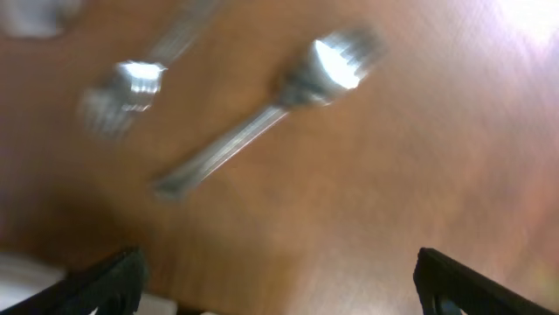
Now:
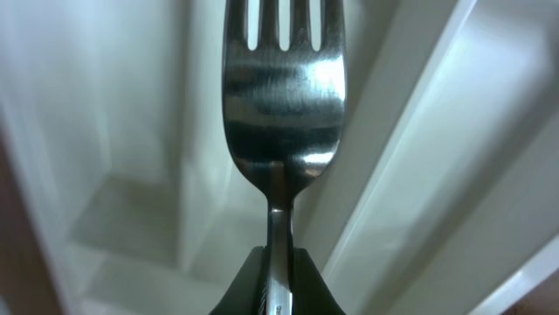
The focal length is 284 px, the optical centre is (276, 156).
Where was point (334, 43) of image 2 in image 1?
moved
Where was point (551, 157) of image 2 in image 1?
out of view
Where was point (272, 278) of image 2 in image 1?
moved
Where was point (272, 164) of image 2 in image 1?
moved
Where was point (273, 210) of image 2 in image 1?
moved
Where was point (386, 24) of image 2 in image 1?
out of view
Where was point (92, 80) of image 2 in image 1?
out of view
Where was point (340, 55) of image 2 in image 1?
moved
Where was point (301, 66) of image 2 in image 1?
moved
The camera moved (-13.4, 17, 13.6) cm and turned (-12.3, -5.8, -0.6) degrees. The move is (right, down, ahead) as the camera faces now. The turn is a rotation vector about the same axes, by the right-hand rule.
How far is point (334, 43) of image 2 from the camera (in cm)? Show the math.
Same point in image 1: it moved, so can't triangulate
Depth ≈ 7.5 cm
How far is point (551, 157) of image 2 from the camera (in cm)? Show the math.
Same point in image 1: out of view, so can't triangulate
Depth ≈ 16.3 cm
